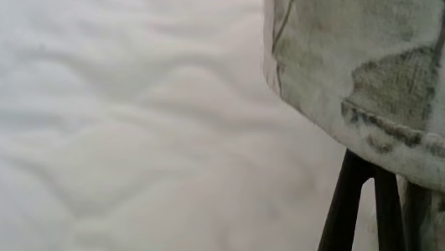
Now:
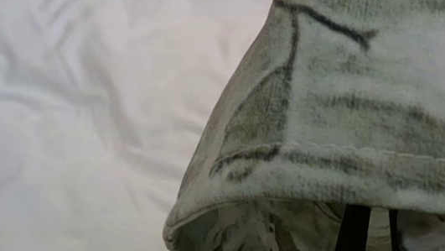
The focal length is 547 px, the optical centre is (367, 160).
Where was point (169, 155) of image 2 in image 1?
[24, 98]
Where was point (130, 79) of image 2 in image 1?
out of view
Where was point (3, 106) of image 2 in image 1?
out of view
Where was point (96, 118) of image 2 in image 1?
out of view
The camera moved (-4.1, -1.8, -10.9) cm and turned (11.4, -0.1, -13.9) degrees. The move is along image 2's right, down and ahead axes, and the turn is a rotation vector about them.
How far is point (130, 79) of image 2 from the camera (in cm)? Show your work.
Match in image 1: out of view, so can't triangulate
Estimated depth ≈ 48.7 cm
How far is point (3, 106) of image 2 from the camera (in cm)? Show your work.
Match in image 1: out of view, so can't triangulate
Estimated depth ≈ 45.5 cm
